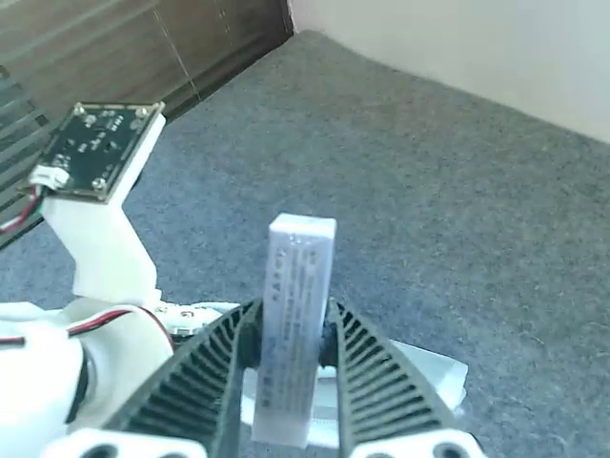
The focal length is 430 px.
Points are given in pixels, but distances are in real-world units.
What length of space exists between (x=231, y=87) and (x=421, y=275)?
419 millimetres

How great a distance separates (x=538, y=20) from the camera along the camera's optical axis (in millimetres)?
401

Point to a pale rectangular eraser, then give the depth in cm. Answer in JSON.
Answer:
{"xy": [298, 296], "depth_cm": 11.6}

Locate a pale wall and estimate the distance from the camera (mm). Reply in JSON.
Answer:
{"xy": [495, 48], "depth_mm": 453}

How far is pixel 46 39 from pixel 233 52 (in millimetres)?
261

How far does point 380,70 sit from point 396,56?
3.0 cm

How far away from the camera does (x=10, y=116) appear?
0.579 metres

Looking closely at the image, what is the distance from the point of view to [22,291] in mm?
501

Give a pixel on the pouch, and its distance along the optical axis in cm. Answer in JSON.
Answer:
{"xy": [433, 367], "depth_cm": 33.8}

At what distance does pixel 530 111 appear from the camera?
1.544 ft

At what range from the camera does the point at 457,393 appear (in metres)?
0.327

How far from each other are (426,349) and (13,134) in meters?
0.606

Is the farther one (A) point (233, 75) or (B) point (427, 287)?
(A) point (233, 75)

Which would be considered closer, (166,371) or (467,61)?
(166,371)

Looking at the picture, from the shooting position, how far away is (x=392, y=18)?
0.527 metres

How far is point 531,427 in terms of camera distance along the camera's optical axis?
1.015ft

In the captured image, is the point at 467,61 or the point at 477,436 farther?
the point at 467,61

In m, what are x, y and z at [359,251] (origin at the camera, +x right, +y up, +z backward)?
(0.044, -0.022, -0.424)

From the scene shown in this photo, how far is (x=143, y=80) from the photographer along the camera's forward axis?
643 mm

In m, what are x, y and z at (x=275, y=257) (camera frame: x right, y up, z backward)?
(-0.010, -0.007, -0.114)
